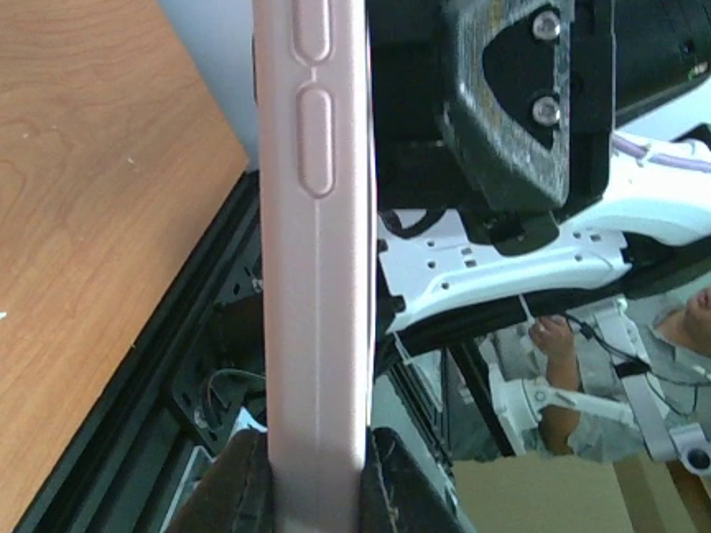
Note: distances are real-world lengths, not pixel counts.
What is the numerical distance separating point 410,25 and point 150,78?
1.531 feet

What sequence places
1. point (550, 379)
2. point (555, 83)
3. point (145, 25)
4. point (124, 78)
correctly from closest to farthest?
point (555, 83)
point (124, 78)
point (145, 25)
point (550, 379)

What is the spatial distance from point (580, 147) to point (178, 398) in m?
0.339

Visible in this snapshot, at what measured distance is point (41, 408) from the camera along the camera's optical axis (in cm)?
34.5

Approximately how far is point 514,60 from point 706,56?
0.397 feet

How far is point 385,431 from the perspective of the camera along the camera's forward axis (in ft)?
0.299

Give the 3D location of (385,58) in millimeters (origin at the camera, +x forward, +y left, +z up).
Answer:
(190, -9, 62)

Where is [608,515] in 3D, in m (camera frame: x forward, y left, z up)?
(3.283, -1.221, -1.209)

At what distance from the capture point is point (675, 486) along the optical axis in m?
3.478

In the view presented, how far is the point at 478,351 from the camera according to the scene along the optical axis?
1534 millimetres

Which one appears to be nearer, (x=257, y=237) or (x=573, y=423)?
(x=257, y=237)

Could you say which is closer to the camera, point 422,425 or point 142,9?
point 142,9

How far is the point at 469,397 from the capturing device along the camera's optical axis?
56.93 inches

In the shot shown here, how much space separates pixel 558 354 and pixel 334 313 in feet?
5.065

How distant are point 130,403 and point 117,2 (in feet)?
1.257

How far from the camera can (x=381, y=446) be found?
85 mm

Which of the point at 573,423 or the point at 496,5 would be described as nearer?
the point at 496,5

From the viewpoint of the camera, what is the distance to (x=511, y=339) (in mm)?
1555

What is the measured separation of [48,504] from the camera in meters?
0.331

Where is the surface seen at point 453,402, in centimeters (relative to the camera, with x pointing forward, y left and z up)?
(140.5, -20.5, -28.7)

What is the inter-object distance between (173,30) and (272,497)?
0.679 meters

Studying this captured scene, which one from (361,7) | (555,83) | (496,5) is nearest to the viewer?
(361,7)

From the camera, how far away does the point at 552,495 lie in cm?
337.9
